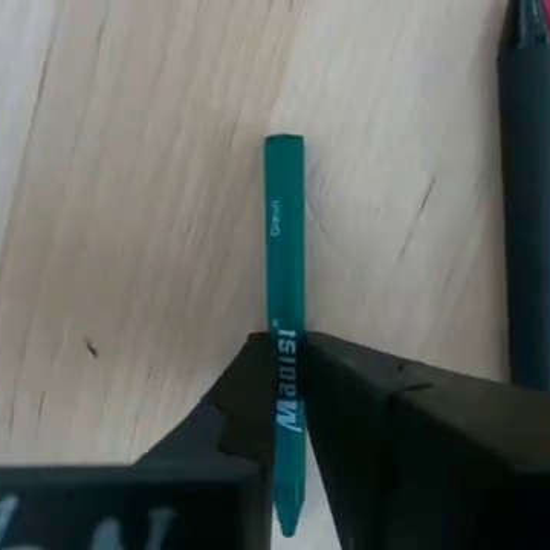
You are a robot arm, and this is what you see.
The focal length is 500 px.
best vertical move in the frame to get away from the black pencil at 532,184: down
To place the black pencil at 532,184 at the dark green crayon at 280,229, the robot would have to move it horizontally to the left in the image.
